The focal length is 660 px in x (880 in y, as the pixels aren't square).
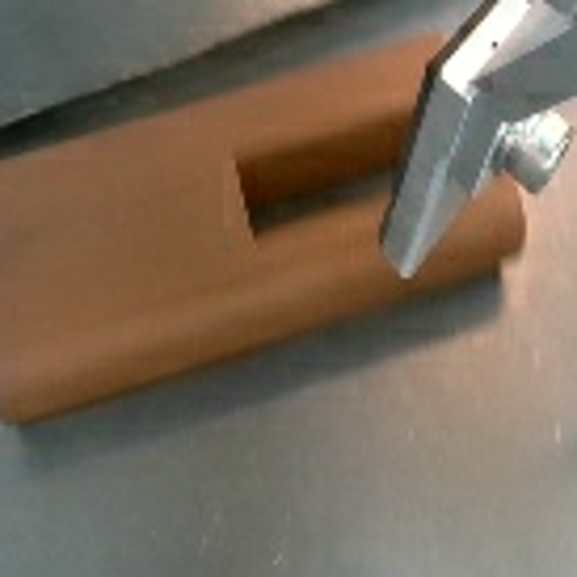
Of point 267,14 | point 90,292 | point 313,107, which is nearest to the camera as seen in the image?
point 90,292

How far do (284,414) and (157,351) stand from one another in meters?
0.038

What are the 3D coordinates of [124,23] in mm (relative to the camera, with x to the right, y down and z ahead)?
(-58, -70, 223)

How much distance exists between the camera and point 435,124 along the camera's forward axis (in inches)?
4.77

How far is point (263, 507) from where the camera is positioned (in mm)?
179

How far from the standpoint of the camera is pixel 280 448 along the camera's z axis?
0.185 metres

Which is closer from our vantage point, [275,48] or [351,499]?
[351,499]

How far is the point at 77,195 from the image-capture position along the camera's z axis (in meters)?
0.189

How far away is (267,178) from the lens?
204 mm

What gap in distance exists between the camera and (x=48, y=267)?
0.588ft

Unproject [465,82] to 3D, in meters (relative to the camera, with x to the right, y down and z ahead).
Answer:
(0.030, -0.026, 0.114)

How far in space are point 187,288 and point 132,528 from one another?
49 mm

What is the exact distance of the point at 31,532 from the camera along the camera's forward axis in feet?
0.571

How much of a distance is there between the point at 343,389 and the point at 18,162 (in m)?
0.110

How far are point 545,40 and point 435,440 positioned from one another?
0.102 metres

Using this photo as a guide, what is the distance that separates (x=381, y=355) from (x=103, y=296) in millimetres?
80

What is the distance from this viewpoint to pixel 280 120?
0.661ft

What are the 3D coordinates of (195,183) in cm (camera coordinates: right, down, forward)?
(-2.7, -2.3, 19.2)

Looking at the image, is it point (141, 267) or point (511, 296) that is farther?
point (511, 296)

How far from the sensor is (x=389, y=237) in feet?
0.479

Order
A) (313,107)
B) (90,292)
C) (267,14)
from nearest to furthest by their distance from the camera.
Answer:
(90,292), (313,107), (267,14)

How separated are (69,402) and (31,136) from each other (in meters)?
0.089

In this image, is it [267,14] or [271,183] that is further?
[267,14]
